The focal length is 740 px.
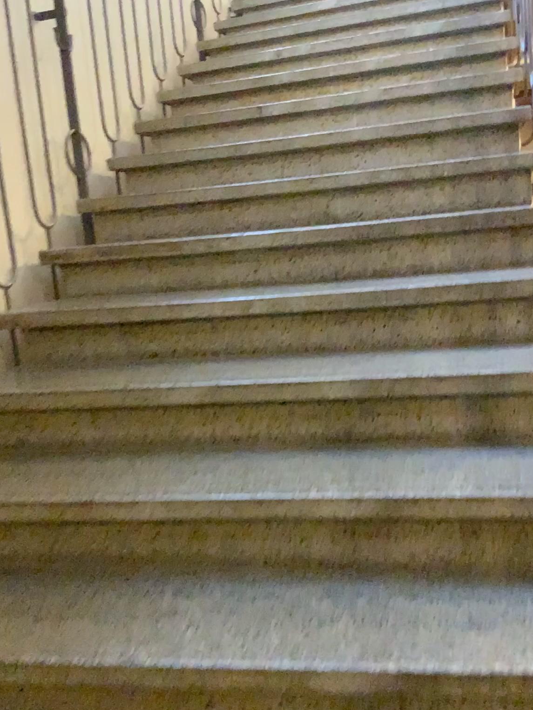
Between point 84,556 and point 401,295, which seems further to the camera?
point 401,295

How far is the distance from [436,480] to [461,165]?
134 centimetres

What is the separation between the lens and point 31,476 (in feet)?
5.51

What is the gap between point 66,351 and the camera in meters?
2.16

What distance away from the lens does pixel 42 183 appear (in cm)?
269

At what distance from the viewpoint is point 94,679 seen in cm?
128

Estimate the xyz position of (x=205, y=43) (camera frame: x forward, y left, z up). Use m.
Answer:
(4.19, 0.34, 1.76)

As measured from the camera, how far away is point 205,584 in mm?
1482

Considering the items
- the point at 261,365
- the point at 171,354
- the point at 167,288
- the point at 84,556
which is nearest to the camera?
the point at 84,556

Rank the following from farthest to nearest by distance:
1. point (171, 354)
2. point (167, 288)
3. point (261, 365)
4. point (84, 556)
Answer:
point (167, 288) > point (171, 354) > point (261, 365) > point (84, 556)

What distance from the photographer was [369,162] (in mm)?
2588

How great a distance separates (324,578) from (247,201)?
4.96 ft

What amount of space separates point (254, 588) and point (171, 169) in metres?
2.01

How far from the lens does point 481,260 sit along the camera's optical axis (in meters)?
2.13

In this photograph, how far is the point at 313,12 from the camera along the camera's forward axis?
4.23 m

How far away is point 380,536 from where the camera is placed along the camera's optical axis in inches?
56.3

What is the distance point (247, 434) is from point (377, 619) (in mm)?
632

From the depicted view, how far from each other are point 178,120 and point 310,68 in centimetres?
69

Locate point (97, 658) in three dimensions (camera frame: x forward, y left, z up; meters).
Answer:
(1.26, 0.29, -0.51)

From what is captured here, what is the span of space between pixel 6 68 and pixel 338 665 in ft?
7.15

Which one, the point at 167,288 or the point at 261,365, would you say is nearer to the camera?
the point at 261,365

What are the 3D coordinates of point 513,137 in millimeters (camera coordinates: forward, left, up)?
(2478, -827, 727)

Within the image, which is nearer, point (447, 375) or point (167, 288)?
point (447, 375)
